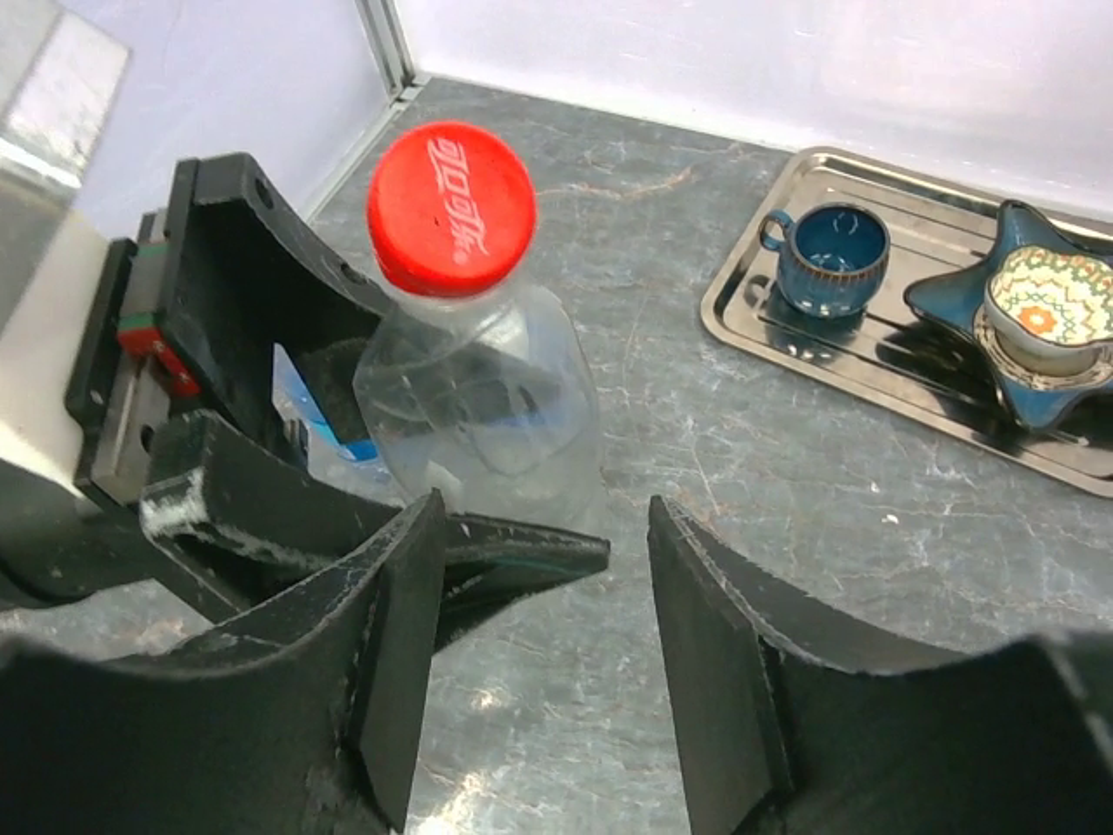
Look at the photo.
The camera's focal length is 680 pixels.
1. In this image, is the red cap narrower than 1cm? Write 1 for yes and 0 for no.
0
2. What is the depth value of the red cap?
About 11.6cm.
